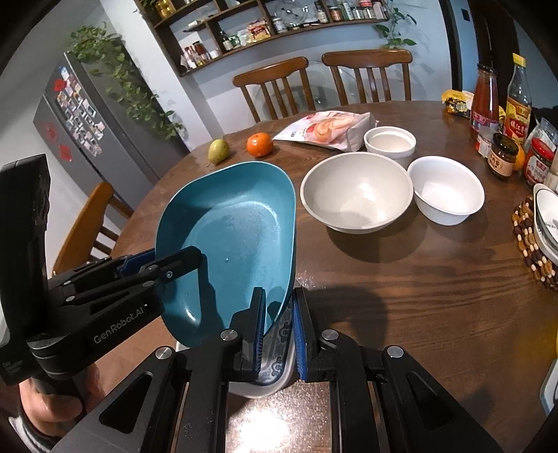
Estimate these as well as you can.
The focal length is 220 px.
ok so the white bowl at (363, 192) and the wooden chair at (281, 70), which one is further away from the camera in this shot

The wooden chair is the farther one.

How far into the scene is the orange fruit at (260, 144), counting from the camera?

The camera is 44.0 cm from the orange fruit at (260, 144).

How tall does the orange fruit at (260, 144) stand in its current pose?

It stands 4.9 cm high.

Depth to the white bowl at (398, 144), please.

28.7 cm, roughly.

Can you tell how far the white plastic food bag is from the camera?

The white plastic food bag sits about 33.0 cm away.

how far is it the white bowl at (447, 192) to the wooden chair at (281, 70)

About 109.2 cm.

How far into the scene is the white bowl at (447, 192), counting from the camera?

24.3 cm, roughly.

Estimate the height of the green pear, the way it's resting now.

I'd say 5.2 cm.

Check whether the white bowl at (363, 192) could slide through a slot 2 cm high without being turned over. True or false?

false

